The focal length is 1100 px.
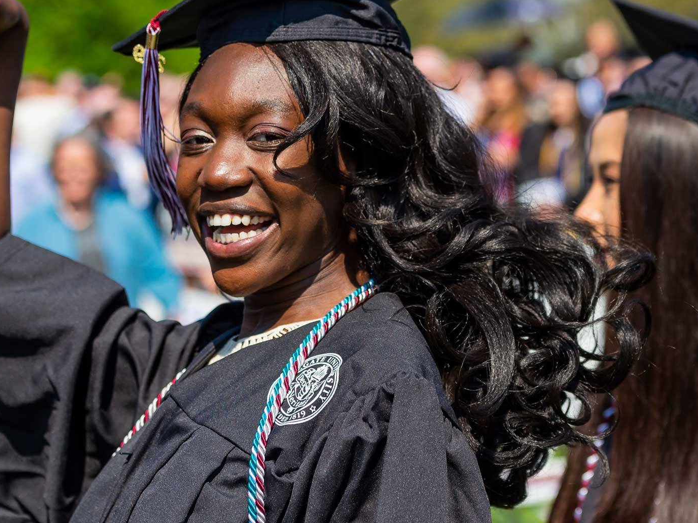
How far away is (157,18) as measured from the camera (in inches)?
80.7

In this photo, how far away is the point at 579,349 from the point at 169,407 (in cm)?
72

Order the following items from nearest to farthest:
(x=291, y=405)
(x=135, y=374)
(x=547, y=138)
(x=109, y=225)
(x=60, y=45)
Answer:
(x=291, y=405), (x=135, y=374), (x=109, y=225), (x=547, y=138), (x=60, y=45)

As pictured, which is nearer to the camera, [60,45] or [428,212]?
[428,212]

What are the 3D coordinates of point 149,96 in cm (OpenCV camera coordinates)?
(-38, -32, 213)

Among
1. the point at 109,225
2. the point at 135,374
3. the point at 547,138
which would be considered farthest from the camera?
the point at 547,138

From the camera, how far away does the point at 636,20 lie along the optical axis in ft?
9.19

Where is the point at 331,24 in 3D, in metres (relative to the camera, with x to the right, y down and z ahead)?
(-0.03, -0.41, 1.90)

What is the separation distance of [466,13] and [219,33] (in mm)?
16069

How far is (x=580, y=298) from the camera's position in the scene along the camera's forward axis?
6.42ft

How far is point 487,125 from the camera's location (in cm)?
1017

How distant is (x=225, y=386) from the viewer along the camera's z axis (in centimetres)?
186

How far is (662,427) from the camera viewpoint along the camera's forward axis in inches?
97.8

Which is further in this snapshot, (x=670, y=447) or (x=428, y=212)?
(x=670, y=447)

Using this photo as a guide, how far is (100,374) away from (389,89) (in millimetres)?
818

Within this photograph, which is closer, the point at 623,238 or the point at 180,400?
the point at 180,400

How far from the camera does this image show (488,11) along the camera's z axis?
17.4 m

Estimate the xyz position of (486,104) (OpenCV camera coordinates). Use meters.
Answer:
(1.31, -1.50, 10.51)

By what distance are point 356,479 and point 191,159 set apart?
667 millimetres

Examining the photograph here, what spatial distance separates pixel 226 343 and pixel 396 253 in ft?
1.31

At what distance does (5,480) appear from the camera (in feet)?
7.50

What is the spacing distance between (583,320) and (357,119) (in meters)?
0.53

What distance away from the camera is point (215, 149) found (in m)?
1.86
